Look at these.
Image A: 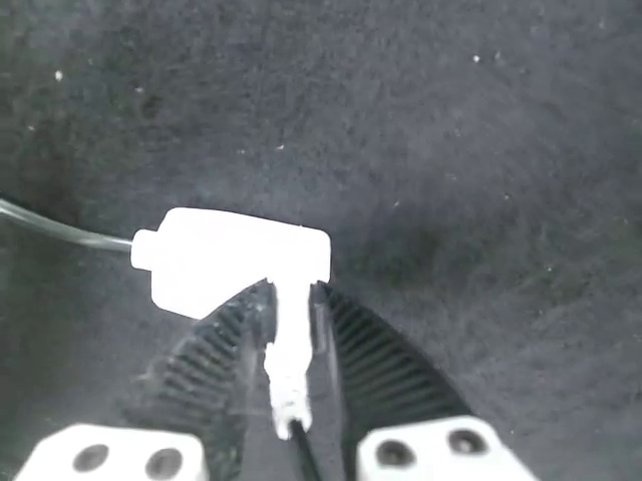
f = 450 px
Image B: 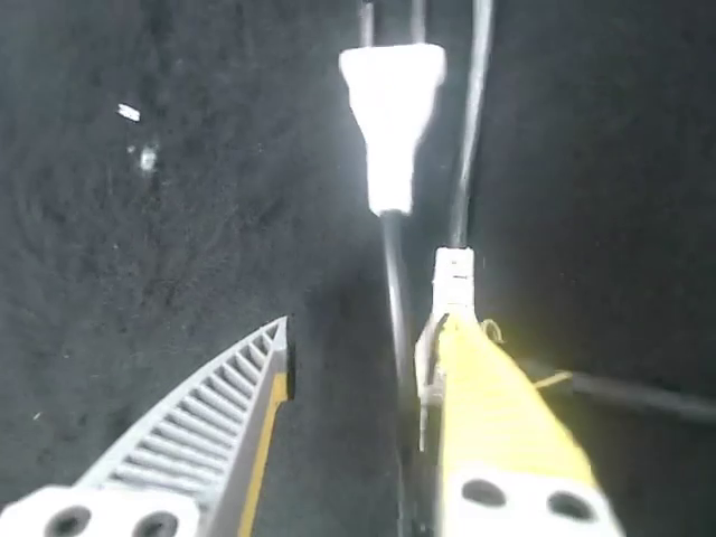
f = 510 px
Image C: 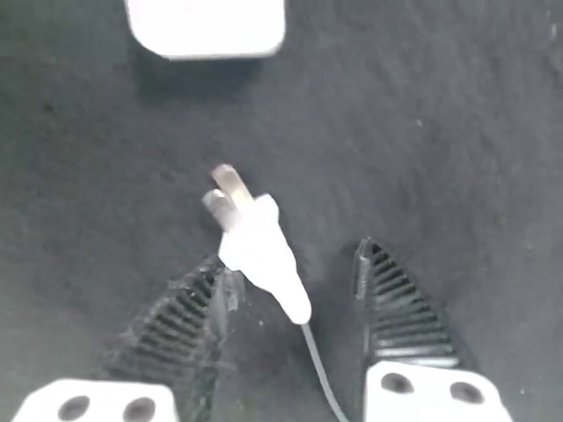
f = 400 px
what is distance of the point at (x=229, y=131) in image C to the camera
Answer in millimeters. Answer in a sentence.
The point at (x=229, y=131) in image C lies at roughly 109 mm from the camera.
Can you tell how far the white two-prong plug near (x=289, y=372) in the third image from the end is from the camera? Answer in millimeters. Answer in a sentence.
The depth of the white two-prong plug near (x=289, y=372) in the third image from the end is 127 mm.
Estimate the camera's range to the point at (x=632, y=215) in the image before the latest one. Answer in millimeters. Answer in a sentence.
The point at (x=632, y=215) in the image before the latest one has a depth from the camera of 116 mm.
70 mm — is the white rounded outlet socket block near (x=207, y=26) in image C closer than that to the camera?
No
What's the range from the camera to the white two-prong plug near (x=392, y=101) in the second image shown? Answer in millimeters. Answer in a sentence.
Seen from the camera, the white two-prong plug near (x=392, y=101) in the second image shown lies at a depth of 119 mm.
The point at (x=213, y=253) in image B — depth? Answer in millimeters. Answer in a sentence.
The range from the camera to the point at (x=213, y=253) in image B is 136 mm.
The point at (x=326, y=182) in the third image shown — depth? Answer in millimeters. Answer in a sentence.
Measured from the camera, the point at (x=326, y=182) in the third image shown is 118 mm away.
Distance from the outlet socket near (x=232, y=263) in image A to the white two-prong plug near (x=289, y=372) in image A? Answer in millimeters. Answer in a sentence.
The straight-line distance between the white two-prong plug near (x=289, y=372) in image A and the outlet socket near (x=232, y=263) in image A is 35 mm.
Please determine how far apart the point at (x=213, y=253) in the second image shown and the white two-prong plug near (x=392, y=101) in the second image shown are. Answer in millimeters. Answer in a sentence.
Measured point to point, the point at (x=213, y=253) in the second image shown and the white two-prong plug near (x=392, y=101) in the second image shown are 60 mm apart.
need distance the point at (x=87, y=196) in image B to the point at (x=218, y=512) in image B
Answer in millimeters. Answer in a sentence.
The distance separating the point at (x=87, y=196) in image B and the point at (x=218, y=512) in image B is roughly 102 mm.
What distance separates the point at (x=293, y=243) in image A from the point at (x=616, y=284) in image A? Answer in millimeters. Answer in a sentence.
The actual distance between the point at (x=293, y=243) in image A and the point at (x=616, y=284) in image A is close to 99 mm.
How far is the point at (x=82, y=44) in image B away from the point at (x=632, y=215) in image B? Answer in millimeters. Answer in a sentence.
From the point at (x=82, y=44) in image B to the point at (x=632, y=215) in image B it is 148 mm.
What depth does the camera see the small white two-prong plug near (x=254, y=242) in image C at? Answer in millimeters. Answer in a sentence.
The distance from the camera to the small white two-prong plug near (x=254, y=242) in image C is 112 mm.
